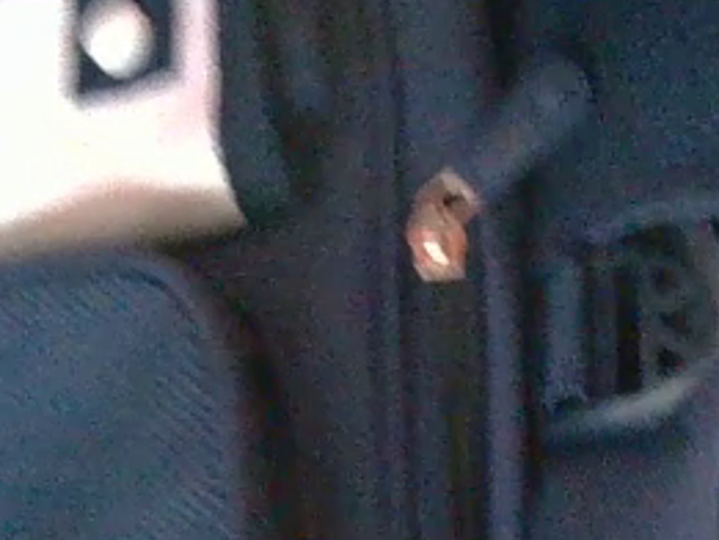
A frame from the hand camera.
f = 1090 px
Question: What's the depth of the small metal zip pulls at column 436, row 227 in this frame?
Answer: The depth is 20.0 cm.

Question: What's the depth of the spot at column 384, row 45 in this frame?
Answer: The depth is 21.4 cm.

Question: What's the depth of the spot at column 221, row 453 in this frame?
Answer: The depth is 17.8 cm.

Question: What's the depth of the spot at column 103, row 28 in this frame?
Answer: The depth is 22.5 cm.

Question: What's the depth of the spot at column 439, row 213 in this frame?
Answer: The depth is 20.1 cm.

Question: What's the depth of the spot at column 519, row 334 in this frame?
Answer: The depth is 19.5 cm.

